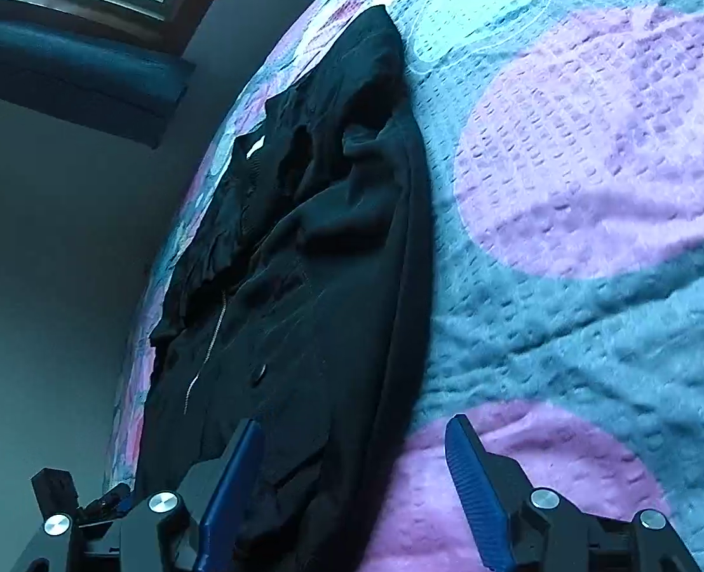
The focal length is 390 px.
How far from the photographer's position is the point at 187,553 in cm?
6.0

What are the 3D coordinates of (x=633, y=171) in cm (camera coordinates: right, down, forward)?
(9.5, -4.2, 10.3)

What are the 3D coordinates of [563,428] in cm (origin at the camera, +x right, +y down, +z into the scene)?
(6.5, 4.2, 10.0)

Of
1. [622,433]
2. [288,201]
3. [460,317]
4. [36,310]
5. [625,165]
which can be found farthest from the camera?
[36,310]

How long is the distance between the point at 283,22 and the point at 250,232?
744 millimetres

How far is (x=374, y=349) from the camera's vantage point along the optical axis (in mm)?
159

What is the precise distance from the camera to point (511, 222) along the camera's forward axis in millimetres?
143

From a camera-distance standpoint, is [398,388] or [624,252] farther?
[398,388]

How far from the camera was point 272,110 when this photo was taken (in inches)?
19.25

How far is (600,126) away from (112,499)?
52.3 centimetres

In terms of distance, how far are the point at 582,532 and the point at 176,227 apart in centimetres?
100.5

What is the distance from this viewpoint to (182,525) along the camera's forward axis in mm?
67

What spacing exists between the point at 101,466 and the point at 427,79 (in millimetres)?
1390

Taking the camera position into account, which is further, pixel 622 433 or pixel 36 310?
pixel 36 310

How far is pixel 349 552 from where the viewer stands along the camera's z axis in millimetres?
142

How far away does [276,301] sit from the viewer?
0.884 feet

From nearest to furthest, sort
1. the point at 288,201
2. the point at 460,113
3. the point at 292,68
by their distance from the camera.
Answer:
the point at 460,113
the point at 288,201
the point at 292,68

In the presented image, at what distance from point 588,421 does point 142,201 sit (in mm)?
1502

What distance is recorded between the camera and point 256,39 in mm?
818

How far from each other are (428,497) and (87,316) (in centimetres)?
145.3

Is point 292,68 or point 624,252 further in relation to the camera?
point 292,68

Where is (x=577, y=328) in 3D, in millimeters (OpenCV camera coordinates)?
(71, 12, 108)

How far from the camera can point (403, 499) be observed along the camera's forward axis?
13.7 cm
